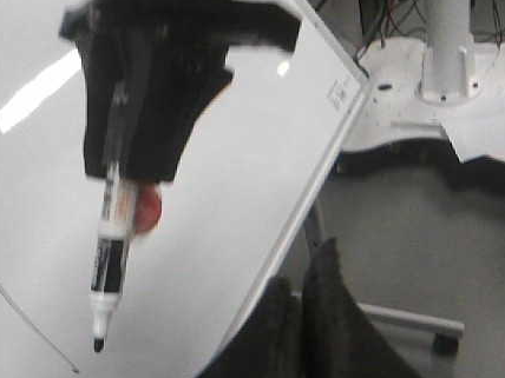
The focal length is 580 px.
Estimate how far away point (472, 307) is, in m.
1.40
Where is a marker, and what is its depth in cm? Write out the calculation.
Pixel: (120, 192)
Edge pixels: (96, 257), (125, 261)
Apparent span = sqrt((125 - 96)**2 + (261 - 257)**2) = 29 px
Physical span ~ 1.3 cm
Depth = focal length * physical span / apparent span = 580 * 1.3 / 29 = 26.0 cm
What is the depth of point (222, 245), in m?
0.53
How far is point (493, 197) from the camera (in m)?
1.70
